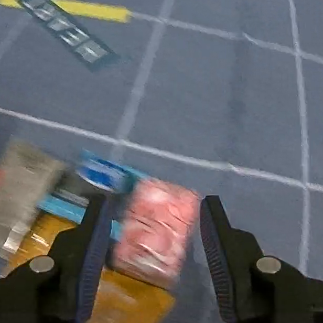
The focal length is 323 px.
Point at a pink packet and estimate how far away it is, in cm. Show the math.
Location: (154, 232)
Edges: (122, 221), (189, 243)
Apparent span = √((189 - 122)² + (243 - 221)²) = 71 px
Physical span ≈ 3.4 cm
Distance from the camera = focal length · physical span / apparent span = 323 · 3.4 / 71 = 15.5 cm
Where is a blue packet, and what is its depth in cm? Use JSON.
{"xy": [107, 171], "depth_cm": 16.4}
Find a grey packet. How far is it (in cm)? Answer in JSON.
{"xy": [18, 190], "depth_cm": 15.2}
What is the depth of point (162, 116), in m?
0.214
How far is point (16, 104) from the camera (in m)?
0.215
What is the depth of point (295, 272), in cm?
7.1
